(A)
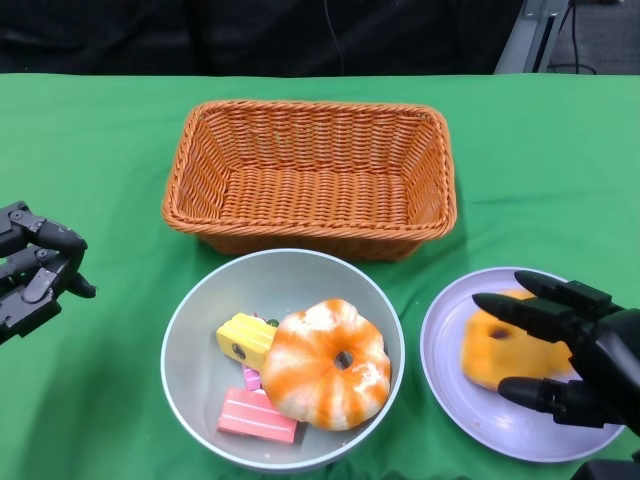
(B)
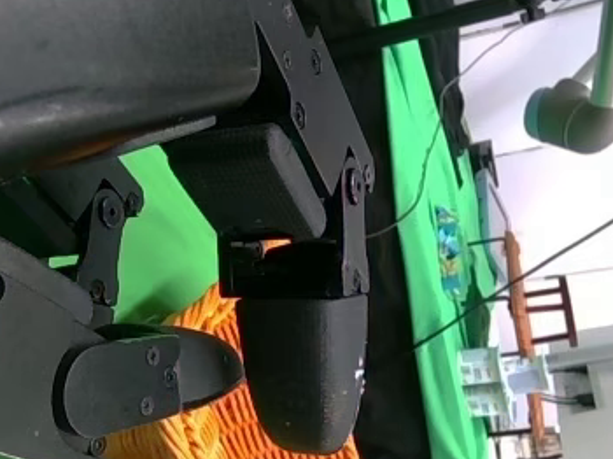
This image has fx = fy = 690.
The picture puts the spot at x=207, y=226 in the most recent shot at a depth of 48.8 cm.
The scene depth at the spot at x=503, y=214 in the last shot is 188.3 cm.
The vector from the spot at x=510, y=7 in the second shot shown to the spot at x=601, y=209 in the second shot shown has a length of 131.5 cm.
